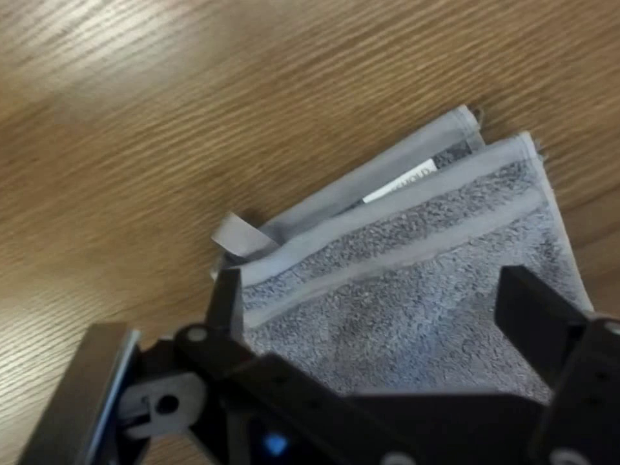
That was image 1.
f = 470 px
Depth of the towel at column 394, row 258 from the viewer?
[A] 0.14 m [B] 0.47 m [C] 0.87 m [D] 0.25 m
[D] 0.25 m
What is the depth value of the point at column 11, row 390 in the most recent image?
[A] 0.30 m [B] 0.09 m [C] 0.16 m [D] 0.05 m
[A] 0.30 m
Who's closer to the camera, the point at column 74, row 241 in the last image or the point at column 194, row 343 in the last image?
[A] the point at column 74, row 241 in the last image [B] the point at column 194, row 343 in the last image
[B] the point at column 194, row 343 in the last image
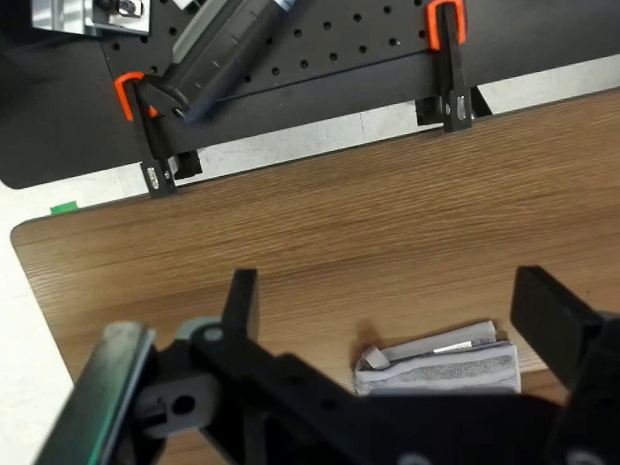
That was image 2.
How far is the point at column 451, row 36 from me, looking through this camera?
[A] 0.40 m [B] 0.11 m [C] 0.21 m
[A] 0.40 m
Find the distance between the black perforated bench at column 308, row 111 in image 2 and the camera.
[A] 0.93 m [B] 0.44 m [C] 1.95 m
[B] 0.44 m
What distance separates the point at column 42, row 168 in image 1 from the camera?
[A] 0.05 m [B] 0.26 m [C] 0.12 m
[B] 0.26 m
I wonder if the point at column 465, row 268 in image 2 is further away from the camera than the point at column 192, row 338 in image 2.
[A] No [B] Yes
[B] Yes
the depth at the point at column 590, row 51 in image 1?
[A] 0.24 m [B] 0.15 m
[A] 0.24 m
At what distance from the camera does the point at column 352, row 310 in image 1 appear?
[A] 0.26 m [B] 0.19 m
[A] 0.26 m
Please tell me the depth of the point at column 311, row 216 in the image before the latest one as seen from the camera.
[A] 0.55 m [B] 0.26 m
[B] 0.26 m
